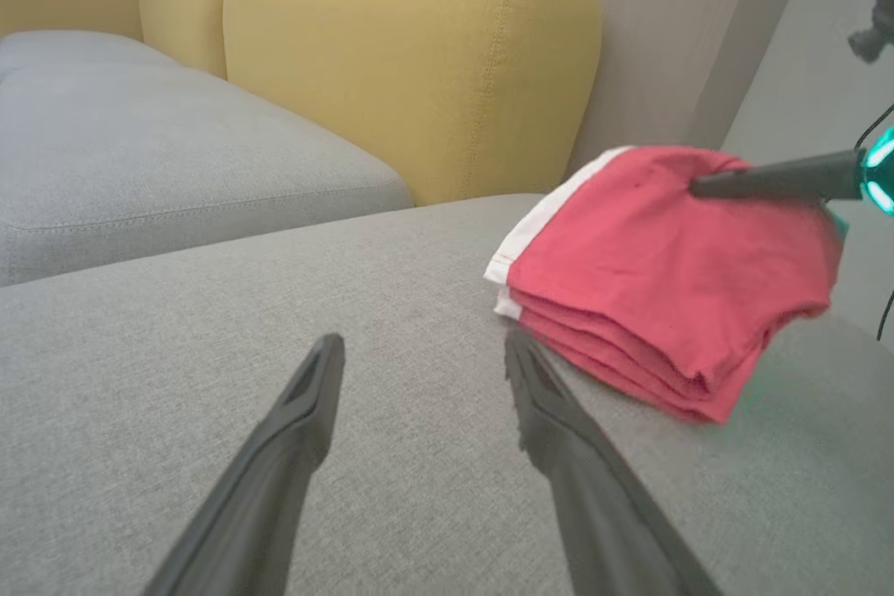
Query: Which side of the grey sofa cushion at column 85, row 385 would you tap to send it away from the middle of the picture, left or right?
Result: right
Query: If I pad the canvas so the grey sofa cushion at column 85, row 385 ends up centred, which side needs the extra padding, right or left?
Result: left
Query: After flipping this image so top swaps with bottom, is the red garment at column 657, row 276 on the left or right?
Result: right
